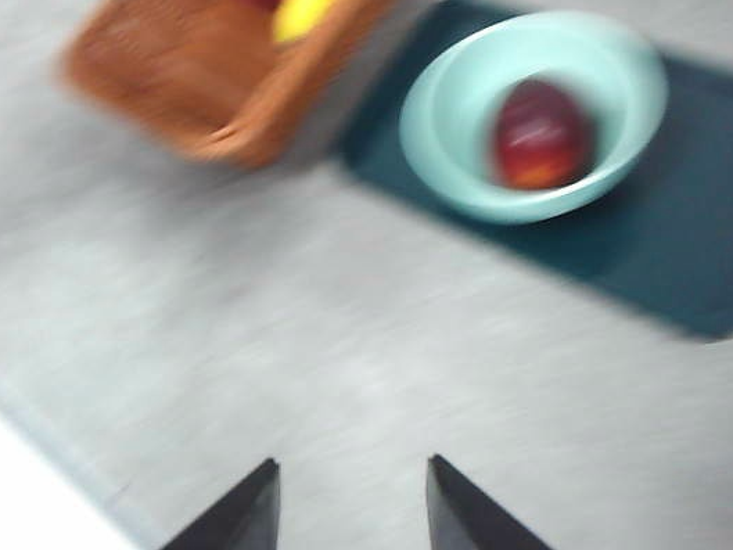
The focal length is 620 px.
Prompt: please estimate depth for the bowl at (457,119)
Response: Around 37.1 cm.

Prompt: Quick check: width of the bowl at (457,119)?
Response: Around 16.0 cm.

